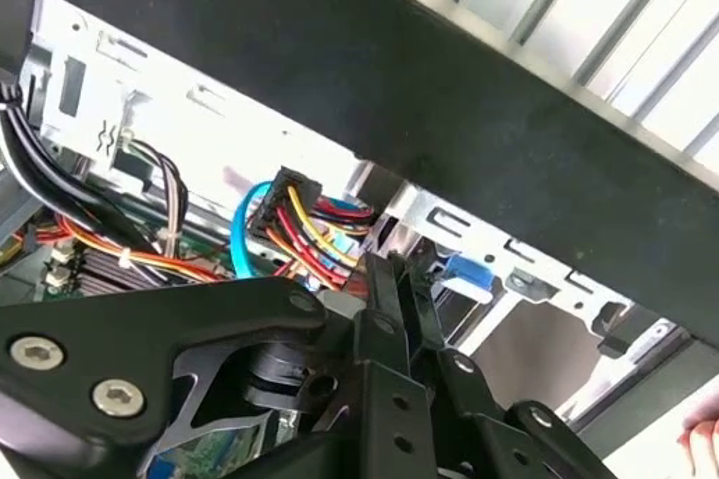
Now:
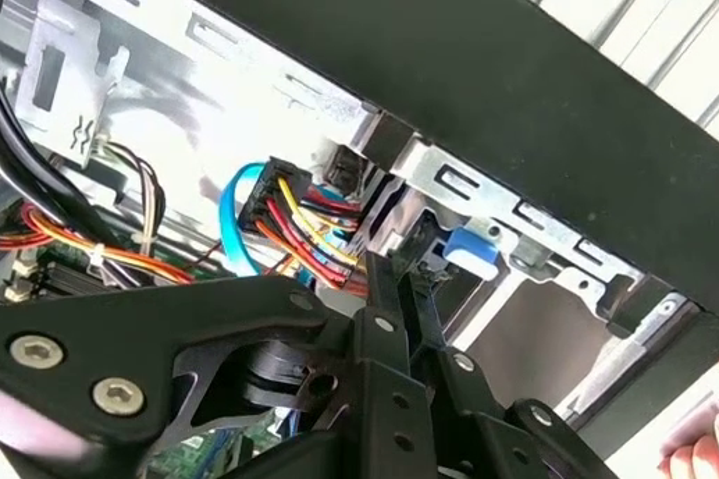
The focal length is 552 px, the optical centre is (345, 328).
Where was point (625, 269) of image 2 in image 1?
[616, 297]
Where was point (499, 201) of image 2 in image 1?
[491, 237]
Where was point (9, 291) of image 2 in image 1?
[49, 276]
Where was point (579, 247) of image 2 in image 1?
[570, 277]
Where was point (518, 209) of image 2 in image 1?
[509, 245]
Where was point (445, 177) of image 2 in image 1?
[437, 217]
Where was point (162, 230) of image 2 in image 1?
[188, 217]
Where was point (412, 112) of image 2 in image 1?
[402, 164]
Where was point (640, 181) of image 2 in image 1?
[628, 223]
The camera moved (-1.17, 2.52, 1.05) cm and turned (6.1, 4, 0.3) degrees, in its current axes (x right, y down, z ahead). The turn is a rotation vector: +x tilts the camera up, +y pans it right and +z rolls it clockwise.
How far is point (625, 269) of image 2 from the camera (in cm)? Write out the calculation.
Match in image 1: (616, 297)
Lens distortion: small
With the camera's turn undone = (616, 297) rotated by (-6.1, -4, -0.3) degrees = (570, 355)
Parallax in y = 355 - 269 = 86 px
Pixels from centre = 355 - 328 = 27 px
Depth = (focal length * move down - pixels from centre * move ahead) / parallax = (552 * 2.52 - 27 * 1.05) / 86 = (1391.04 - 28.35) / 86 = 1362.69 / 86 = 15.8 cm
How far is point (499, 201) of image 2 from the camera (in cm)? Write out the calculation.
Match in image 1: (491, 237)
Lens distortion: small
With the camera's turn undone = (491, 237) rotated by (-6.1, -4, -0.3) degrees = (449, 297)
Parallax in y = 297 - 201 = 96 px
Pixels from centre = 297 - 328 = -31 px
Depth = (focal length * move down - pixels from centre * move ahead) / parallax = (552 * 2.52 - (-31) * 1.05) / 96 = (1391.04 - (-32.55)) / 96 = 1423.59 / 96 = 14.8 cm
